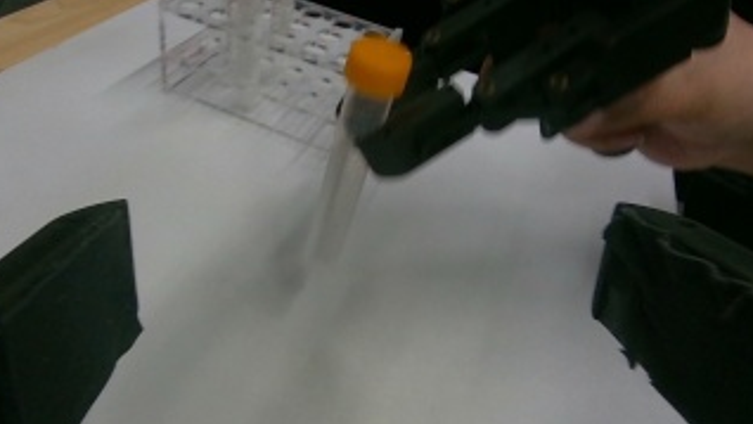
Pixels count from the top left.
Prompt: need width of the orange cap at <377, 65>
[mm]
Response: Roughly 19 millimeters

